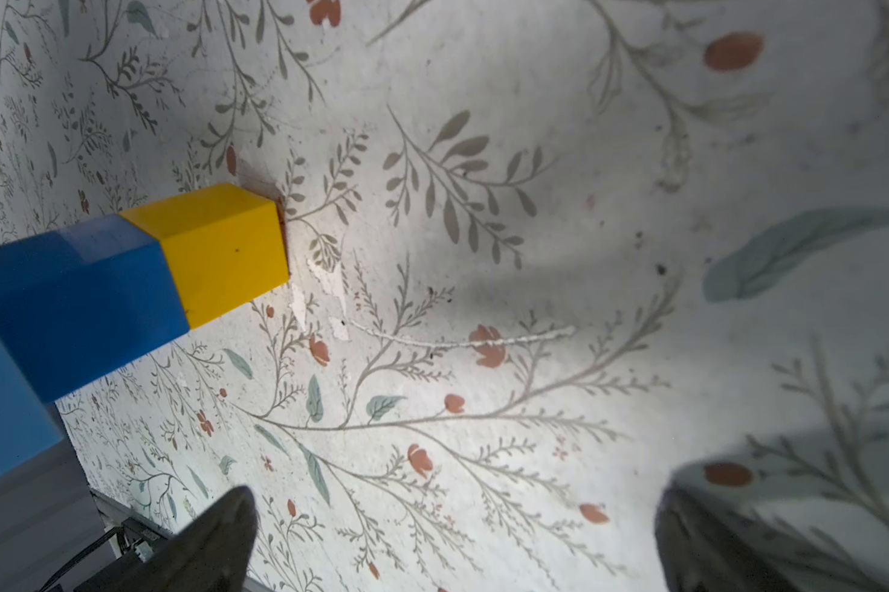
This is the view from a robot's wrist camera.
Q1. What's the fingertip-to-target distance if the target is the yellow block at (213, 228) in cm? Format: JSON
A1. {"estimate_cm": 11.2}

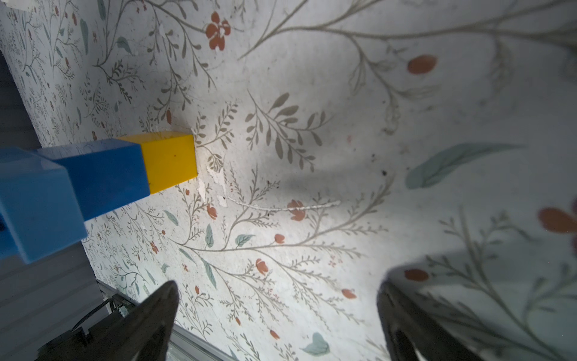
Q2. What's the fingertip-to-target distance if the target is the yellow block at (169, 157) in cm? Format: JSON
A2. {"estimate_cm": 11.0}

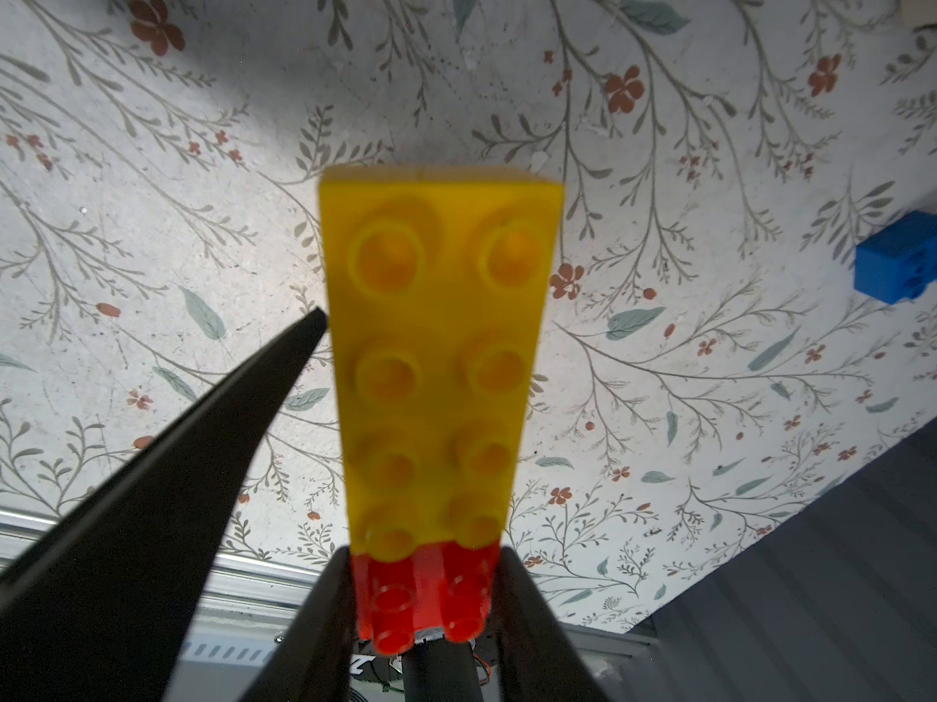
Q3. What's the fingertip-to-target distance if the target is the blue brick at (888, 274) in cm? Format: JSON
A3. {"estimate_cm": 28.1}

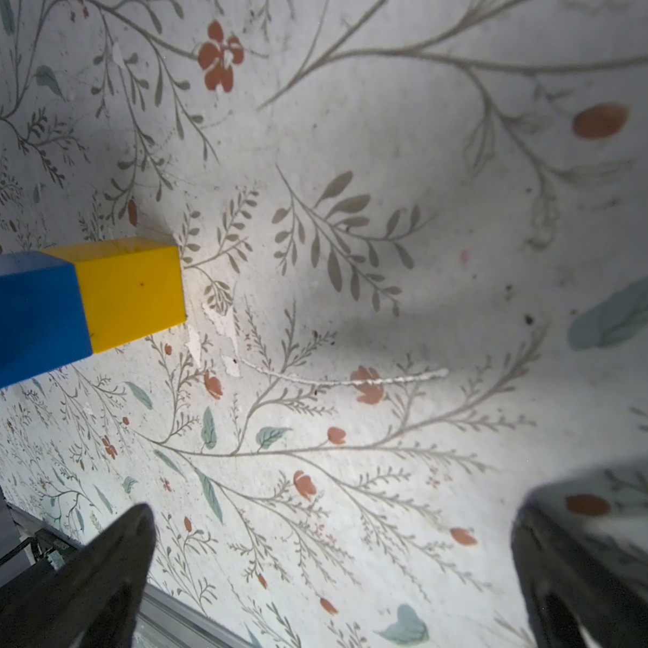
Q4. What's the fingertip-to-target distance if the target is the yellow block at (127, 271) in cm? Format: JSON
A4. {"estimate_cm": 11.0}

